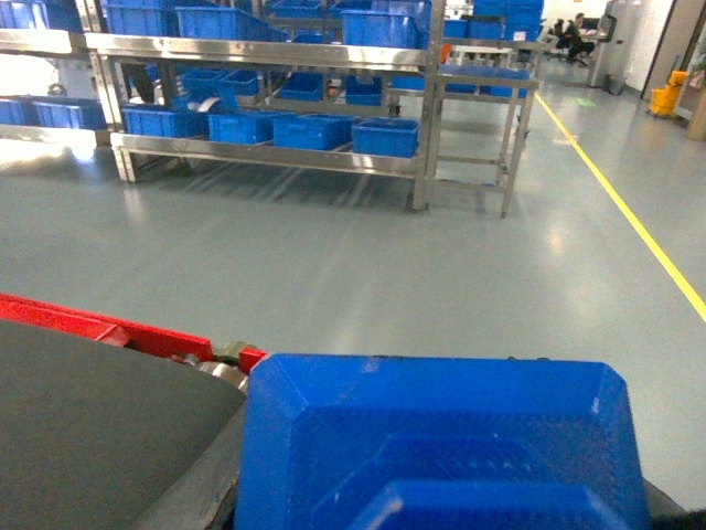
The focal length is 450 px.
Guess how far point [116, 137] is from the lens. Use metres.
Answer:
2.76
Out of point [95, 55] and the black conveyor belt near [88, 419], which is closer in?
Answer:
black conveyor belt near [88, 419]
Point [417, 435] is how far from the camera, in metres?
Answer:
0.07
